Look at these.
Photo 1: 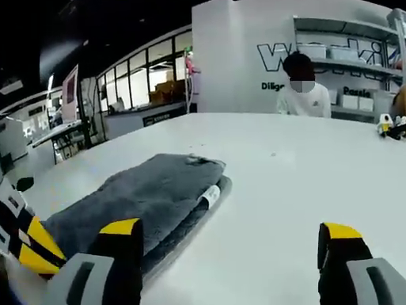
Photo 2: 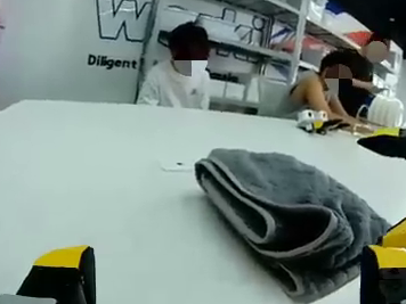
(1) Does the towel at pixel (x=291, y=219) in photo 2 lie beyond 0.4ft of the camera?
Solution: yes
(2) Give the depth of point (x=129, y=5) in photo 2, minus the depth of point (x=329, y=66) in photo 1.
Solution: 1.6ft
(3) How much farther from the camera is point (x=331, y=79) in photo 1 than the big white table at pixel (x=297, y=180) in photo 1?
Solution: 4.7ft
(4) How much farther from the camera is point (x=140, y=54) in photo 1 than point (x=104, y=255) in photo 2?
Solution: 12.7ft
